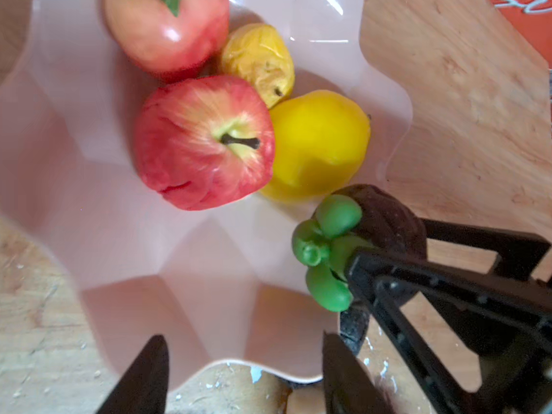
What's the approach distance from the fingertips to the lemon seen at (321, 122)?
About 4.8 inches
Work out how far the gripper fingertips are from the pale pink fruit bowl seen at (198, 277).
About 3.7 inches
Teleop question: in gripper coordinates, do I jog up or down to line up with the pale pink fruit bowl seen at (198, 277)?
Down
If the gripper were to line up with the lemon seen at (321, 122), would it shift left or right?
Right
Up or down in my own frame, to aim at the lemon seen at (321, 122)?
Up
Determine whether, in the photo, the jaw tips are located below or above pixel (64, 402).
Above
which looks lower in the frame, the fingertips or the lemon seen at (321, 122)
The fingertips
